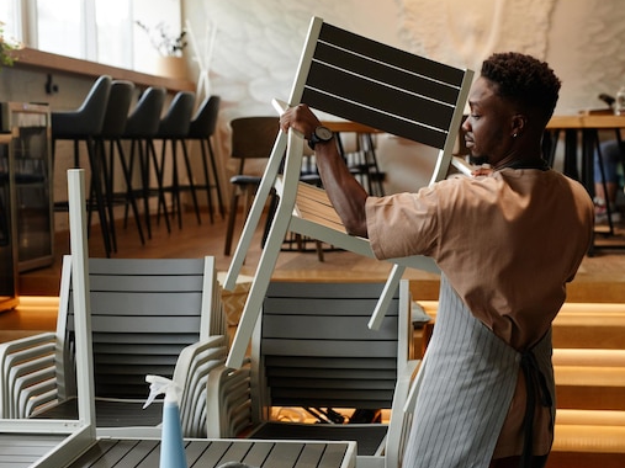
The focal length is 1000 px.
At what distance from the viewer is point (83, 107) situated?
5.57 m

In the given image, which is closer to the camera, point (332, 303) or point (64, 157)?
point (332, 303)

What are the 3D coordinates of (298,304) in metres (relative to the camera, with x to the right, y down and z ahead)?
(-0.04, 0.23, 3.18)

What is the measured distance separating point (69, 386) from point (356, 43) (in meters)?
1.50

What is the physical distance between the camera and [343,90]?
2.58 meters

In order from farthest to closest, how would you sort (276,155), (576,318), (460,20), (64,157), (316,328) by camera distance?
(460,20)
(64,157)
(576,318)
(316,328)
(276,155)

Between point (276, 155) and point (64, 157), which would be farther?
point (64, 157)

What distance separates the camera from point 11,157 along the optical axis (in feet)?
15.9

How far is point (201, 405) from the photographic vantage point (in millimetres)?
2975

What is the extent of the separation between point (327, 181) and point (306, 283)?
4.21 feet

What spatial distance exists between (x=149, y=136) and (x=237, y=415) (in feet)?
13.3

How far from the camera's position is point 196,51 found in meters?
9.24

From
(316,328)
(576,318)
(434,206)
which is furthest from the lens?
(576,318)

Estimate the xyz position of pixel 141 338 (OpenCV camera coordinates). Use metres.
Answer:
(-0.56, 0.34, 3.26)

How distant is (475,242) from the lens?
1740mm

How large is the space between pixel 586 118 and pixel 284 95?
4010 mm

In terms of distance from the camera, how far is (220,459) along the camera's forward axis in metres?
1.98

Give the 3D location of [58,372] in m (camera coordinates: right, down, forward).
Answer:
(-0.82, 0.45, 3.24)

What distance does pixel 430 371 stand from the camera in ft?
6.19

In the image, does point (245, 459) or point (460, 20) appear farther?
point (460, 20)

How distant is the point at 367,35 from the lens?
889 centimetres

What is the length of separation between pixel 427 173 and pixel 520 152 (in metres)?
7.26

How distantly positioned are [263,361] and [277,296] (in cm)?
21
